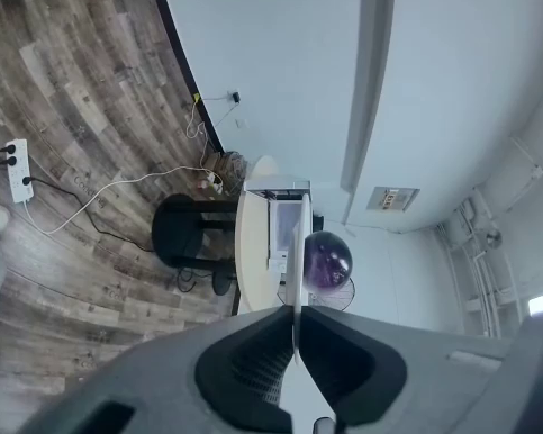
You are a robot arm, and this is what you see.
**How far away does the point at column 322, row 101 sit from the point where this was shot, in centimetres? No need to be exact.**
Approximately 114 centimetres.

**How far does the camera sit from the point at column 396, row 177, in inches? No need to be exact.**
Approximately 56 inches.

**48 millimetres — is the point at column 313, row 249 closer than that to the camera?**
No.

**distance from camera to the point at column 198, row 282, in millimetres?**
Approximately 1470 millimetres.

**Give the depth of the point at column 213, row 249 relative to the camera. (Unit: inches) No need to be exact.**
Approximately 67 inches.

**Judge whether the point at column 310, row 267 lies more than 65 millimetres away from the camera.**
Yes.

